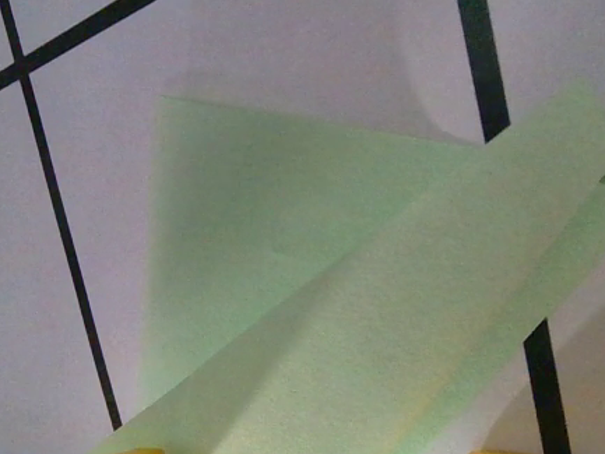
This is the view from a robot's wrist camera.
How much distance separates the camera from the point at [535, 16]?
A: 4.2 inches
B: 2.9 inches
B
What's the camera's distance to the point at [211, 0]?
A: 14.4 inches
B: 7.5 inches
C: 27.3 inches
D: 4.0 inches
D
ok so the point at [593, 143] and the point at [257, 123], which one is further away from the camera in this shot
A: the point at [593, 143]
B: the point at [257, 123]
B
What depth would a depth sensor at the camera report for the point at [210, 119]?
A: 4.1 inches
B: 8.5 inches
A
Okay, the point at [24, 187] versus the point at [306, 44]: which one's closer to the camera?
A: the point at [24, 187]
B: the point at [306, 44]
B
